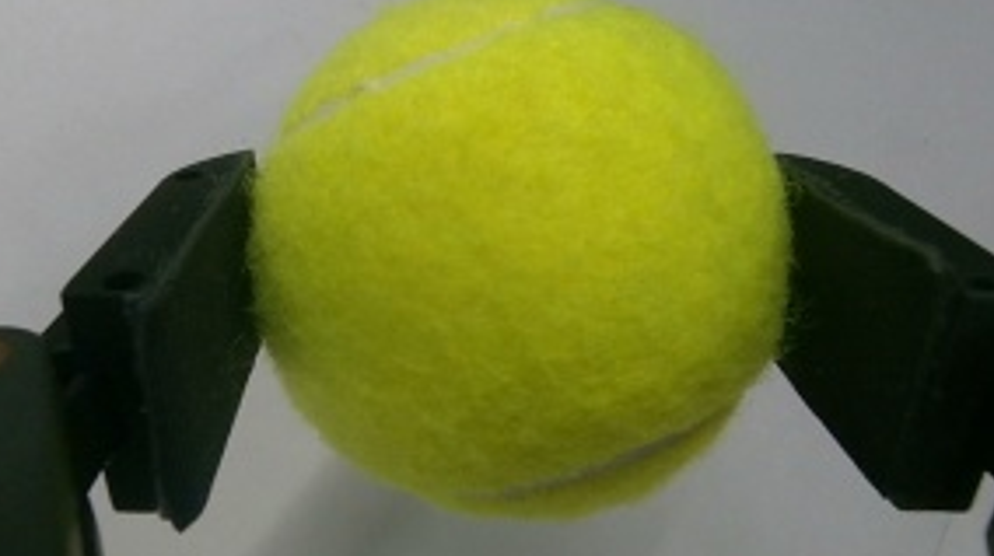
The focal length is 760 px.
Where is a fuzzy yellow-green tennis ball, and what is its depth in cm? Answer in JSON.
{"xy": [519, 229], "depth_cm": 8.1}
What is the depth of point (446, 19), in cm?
9.1
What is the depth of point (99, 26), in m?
0.220
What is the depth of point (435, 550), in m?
0.160
